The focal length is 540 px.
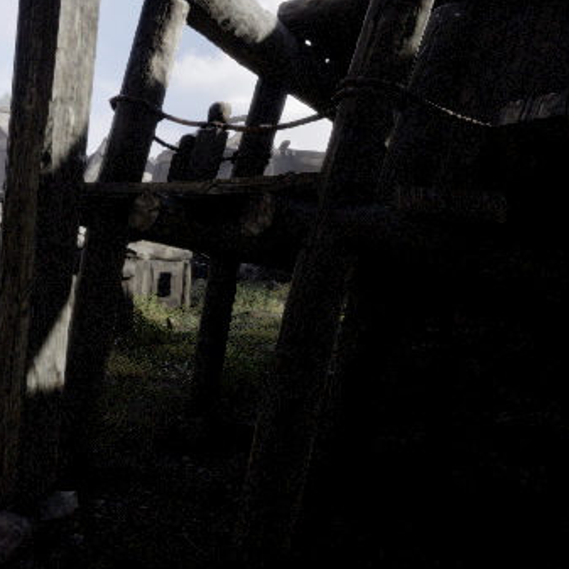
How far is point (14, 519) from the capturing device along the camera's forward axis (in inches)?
99.6

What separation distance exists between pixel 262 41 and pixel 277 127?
2474 millimetres

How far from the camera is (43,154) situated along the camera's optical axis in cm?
260

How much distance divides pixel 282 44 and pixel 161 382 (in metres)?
6.04

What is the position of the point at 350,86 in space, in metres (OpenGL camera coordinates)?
(0.40, 1.34, -3.92)

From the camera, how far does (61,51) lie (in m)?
2.62

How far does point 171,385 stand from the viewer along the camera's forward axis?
378 inches

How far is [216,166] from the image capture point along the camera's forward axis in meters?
4.67

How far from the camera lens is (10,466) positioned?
2.60 metres

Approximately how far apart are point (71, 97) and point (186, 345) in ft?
33.9

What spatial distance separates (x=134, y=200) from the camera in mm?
4791

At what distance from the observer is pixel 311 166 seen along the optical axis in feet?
100

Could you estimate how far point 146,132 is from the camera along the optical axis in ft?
16.5

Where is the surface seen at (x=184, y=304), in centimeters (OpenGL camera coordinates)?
(-375, -79, -1913)

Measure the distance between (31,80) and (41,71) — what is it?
74 millimetres

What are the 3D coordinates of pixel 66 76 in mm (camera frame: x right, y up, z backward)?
(-1123, 1044, -2670)

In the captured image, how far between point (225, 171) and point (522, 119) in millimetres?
31304

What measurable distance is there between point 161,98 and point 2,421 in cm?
350
